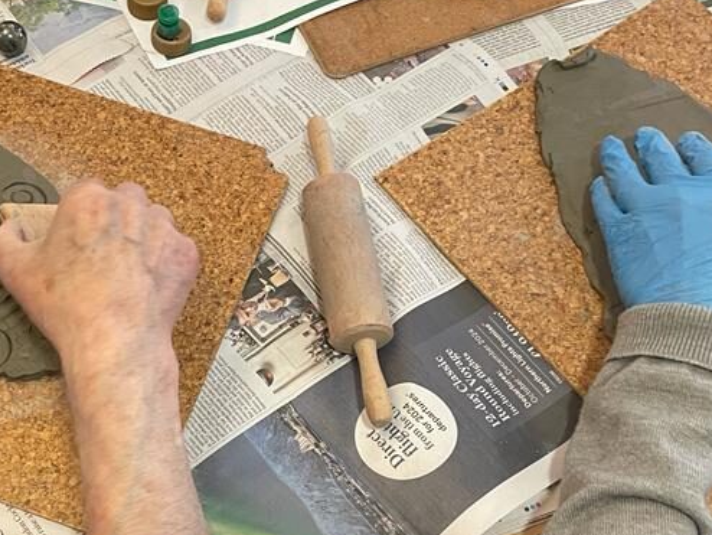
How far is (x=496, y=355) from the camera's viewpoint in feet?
2.82

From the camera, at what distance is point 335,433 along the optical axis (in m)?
0.80

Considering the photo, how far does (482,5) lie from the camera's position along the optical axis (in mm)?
1079

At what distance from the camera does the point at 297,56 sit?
103 centimetres

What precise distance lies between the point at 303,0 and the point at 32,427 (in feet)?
1.77

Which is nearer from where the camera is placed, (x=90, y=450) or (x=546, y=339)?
(x=90, y=450)

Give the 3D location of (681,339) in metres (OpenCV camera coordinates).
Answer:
(0.25, 0.06, 0.80)

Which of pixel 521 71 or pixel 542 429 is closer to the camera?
pixel 542 429

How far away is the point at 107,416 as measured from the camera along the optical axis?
27.8 inches

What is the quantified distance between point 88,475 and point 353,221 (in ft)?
1.07

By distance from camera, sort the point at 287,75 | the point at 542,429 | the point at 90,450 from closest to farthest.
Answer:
the point at 90,450, the point at 542,429, the point at 287,75

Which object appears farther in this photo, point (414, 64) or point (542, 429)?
point (414, 64)

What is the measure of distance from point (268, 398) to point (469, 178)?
30cm

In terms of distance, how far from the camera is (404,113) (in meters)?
1.00

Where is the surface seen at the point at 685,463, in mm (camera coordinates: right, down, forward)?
(236, 143, 741)

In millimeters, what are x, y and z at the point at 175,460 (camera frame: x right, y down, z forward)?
(-132, 141, 704)

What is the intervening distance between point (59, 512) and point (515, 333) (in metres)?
0.41

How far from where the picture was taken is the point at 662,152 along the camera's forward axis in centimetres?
94

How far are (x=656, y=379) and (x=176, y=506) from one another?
378 millimetres

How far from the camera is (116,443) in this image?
696 millimetres

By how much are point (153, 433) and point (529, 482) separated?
1.00 ft

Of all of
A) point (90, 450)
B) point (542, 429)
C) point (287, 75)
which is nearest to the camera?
point (90, 450)

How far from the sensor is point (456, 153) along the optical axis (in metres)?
0.97
